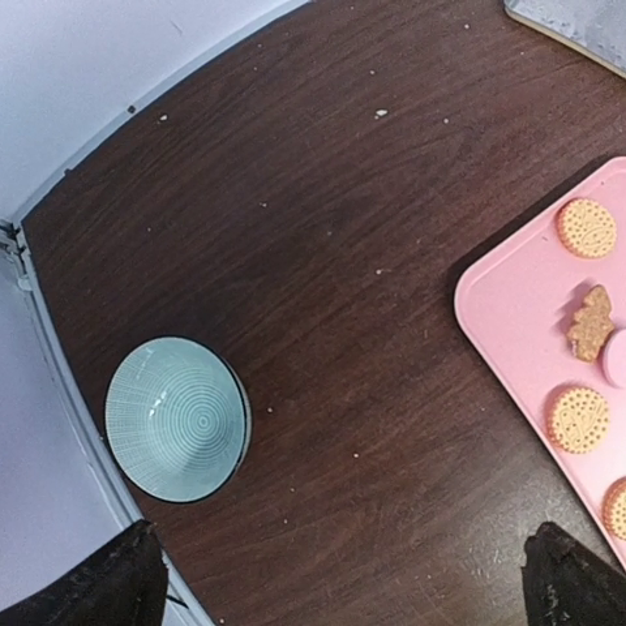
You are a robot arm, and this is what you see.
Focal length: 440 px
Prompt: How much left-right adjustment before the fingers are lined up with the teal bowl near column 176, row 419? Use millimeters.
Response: Estimate: 124 millimeters left.

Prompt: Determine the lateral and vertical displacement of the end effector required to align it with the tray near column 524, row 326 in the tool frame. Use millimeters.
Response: Move 129 millimeters right and 36 millimeters down.

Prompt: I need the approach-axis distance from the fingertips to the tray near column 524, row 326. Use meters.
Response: 0.209 meters.

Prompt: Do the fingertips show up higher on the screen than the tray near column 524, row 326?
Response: No.

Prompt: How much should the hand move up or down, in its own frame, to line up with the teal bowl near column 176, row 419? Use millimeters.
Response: You'd move 101 millimeters down.

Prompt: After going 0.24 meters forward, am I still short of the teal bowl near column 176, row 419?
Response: No

